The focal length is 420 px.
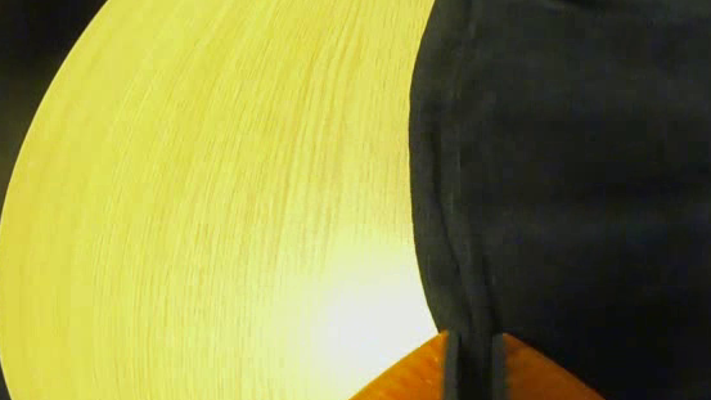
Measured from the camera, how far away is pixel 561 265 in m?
0.12

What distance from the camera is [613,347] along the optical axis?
0.355ft

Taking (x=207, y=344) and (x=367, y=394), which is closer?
(x=367, y=394)

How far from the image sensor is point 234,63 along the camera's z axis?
0.673 ft

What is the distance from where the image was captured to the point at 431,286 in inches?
5.33

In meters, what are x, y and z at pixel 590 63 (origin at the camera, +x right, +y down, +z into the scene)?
(0.096, -0.067, 0.142)

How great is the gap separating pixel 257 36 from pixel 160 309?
0.539 feet

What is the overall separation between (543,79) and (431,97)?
0.05 m

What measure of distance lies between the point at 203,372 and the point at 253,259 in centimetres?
6.0

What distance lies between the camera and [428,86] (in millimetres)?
162

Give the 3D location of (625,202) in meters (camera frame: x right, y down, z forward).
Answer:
(0.094, 0.002, 0.121)

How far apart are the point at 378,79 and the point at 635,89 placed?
11.2 cm

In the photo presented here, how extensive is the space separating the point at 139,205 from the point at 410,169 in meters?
0.14

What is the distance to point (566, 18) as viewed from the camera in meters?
0.15

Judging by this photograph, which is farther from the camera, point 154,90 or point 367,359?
point 154,90

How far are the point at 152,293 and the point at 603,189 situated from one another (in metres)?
0.20

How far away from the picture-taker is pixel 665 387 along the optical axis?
95 millimetres

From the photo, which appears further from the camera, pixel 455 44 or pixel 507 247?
pixel 455 44

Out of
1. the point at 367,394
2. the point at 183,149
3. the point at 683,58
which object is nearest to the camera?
the point at 367,394

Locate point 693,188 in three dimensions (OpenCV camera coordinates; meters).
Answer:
(0.122, -0.003, 0.112)

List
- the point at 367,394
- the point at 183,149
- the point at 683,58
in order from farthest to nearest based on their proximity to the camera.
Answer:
the point at 183,149
the point at 683,58
the point at 367,394

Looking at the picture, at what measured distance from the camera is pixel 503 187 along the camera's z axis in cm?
13.7

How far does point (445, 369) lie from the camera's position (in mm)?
108
